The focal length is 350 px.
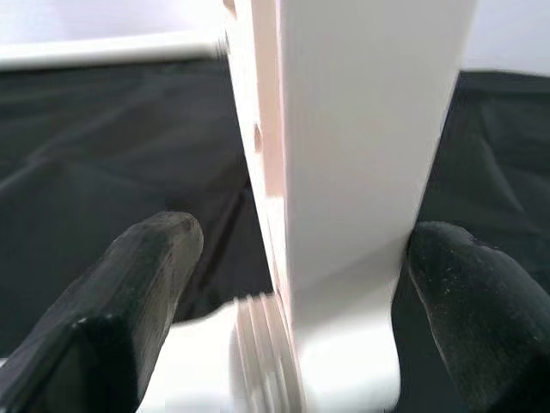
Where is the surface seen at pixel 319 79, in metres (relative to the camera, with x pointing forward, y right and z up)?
(0.062, 0.007, 0.021)

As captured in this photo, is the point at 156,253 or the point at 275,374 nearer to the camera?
the point at 156,253

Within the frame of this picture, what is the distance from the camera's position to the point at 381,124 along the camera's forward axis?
0.068 metres

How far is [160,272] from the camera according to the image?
70 mm

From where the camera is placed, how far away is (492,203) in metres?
0.263

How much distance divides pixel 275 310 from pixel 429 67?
0.078m

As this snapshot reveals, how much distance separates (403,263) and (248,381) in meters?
0.056

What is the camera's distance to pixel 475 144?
0.320m

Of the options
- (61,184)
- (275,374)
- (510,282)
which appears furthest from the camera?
(61,184)

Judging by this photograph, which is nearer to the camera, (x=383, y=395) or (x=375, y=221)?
(x=375, y=221)

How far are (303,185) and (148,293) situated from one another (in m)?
0.037

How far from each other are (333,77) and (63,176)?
11.30 inches

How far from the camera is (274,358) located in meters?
0.100

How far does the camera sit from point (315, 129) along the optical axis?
6.6cm

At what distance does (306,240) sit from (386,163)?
0.024m

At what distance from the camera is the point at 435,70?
0.206 feet

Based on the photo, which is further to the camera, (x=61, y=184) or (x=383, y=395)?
(x=61, y=184)

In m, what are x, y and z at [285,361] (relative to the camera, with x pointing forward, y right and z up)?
(0.100, 0.003, -0.046)

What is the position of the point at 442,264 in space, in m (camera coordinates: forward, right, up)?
(0.078, 0.037, -0.014)

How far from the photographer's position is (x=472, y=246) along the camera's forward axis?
0.251ft

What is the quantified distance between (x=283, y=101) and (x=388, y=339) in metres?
0.076

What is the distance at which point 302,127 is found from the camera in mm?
66

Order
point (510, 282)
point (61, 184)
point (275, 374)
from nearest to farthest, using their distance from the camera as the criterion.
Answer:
point (510, 282)
point (275, 374)
point (61, 184)
